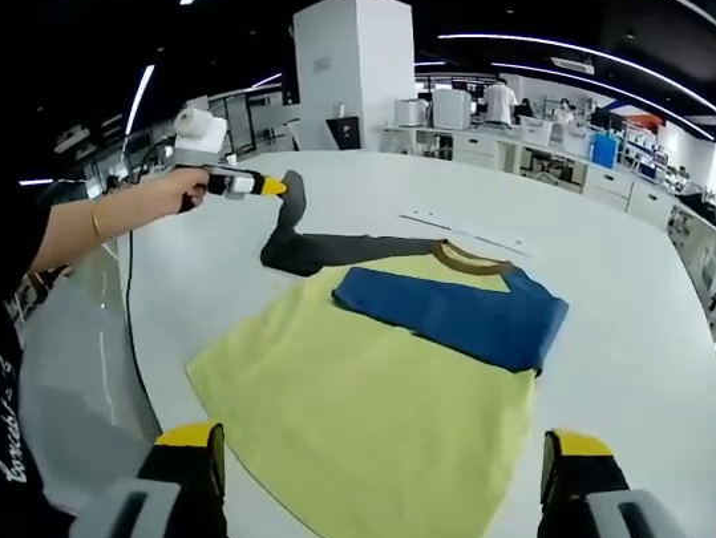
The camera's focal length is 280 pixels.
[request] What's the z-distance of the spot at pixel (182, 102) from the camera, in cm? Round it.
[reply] 447
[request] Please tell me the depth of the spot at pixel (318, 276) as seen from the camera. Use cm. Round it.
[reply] 41
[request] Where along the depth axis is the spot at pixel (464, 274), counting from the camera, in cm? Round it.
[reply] 39
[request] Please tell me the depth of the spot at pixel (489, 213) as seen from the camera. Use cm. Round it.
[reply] 59
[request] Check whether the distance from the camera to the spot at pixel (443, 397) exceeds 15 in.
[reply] no
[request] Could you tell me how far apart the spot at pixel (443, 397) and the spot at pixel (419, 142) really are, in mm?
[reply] 3612
